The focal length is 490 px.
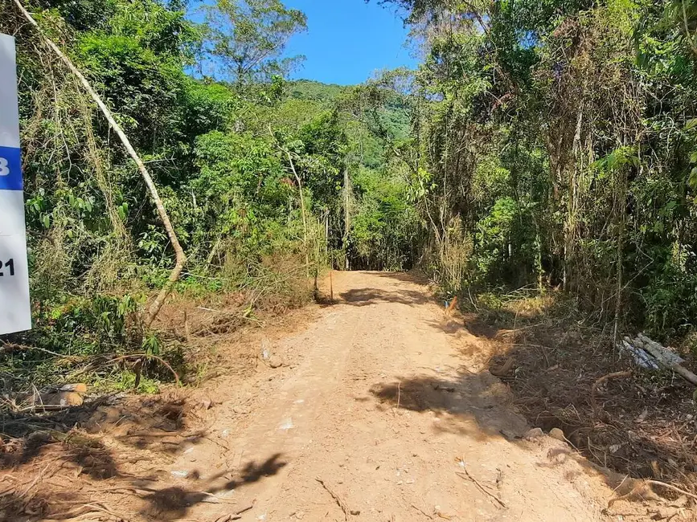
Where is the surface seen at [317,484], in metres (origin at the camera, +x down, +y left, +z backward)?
(1.32, 0.16, -2.97)

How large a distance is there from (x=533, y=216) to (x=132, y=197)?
6.26 metres

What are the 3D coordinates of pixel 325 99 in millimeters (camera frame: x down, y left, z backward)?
(-5130, 624, -15992)

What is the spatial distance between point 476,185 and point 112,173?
617 centimetres

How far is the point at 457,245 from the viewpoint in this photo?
886 centimetres

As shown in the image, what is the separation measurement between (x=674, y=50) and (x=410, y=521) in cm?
492

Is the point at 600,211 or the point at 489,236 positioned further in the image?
the point at 489,236

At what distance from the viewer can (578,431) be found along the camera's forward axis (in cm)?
339

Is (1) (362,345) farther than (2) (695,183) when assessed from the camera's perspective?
Yes

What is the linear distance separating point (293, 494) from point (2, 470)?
4.91ft

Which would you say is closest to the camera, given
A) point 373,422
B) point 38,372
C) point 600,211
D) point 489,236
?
point 373,422

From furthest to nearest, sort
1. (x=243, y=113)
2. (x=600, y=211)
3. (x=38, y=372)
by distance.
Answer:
(x=243, y=113), (x=600, y=211), (x=38, y=372)

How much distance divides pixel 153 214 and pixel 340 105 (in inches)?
222

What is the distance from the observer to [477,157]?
30.1 ft

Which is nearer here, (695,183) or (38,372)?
(695,183)

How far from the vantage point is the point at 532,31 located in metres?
8.15

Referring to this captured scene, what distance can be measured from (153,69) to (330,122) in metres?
4.56

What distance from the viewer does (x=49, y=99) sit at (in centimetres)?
467

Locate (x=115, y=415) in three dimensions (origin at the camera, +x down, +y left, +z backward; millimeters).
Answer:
(1105, 1613, -3842)

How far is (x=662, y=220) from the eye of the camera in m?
4.91

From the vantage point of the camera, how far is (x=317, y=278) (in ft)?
28.8

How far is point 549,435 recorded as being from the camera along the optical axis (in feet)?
11.0

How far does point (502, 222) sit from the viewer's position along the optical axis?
8.34 m
